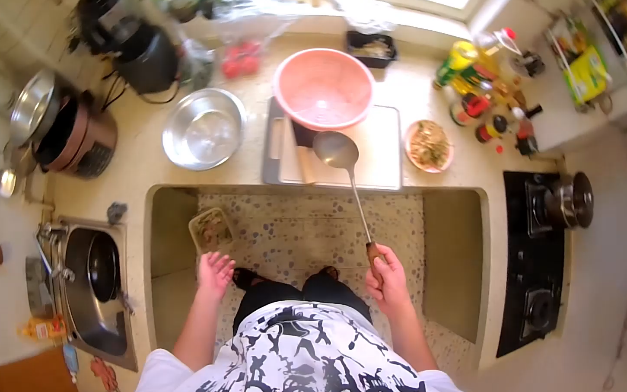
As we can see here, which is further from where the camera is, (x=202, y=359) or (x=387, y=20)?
(x=387, y=20)

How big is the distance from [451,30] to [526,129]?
1.645 feet

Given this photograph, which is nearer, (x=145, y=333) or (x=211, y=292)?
(x=211, y=292)

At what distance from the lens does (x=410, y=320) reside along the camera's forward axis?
0.454 meters

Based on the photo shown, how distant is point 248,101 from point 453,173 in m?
0.759

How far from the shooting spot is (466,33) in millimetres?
783

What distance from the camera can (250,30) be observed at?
0.737 m

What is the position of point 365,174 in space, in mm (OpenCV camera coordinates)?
(167, -67, 837)

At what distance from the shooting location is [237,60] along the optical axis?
31.99 inches

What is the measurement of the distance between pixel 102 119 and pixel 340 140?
923mm

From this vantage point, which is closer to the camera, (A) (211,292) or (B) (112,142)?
(A) (211,292)

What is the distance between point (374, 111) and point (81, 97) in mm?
981

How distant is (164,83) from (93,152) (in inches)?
14.54

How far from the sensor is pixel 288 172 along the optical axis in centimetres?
78.4

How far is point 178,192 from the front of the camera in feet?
4.257

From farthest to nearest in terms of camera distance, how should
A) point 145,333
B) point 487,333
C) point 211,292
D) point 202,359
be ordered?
1. point 487,333
2. point 145,333
3. point 211,292
4. point 202,359

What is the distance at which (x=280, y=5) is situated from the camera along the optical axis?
71.8 centimetres

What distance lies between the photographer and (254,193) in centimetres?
158.9

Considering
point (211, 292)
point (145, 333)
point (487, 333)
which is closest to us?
point (211, 292)

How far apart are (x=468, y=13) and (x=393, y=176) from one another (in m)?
0.764

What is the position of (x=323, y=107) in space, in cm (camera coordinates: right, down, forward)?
(3.5, -28.6, 83.8)

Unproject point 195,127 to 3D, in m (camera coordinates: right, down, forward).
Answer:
(-0.386, -0.222, 0.793)

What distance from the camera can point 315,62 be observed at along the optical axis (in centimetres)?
79.4
